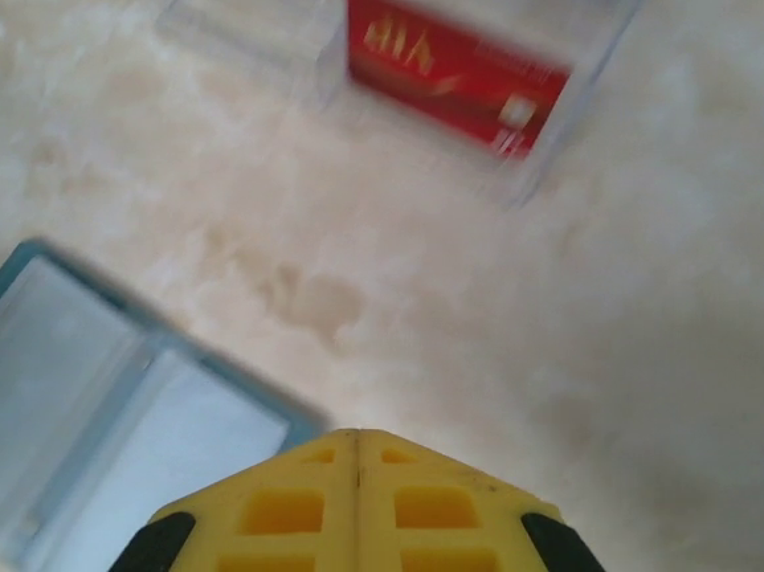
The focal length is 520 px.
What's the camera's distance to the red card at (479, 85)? Approximately 19 cm
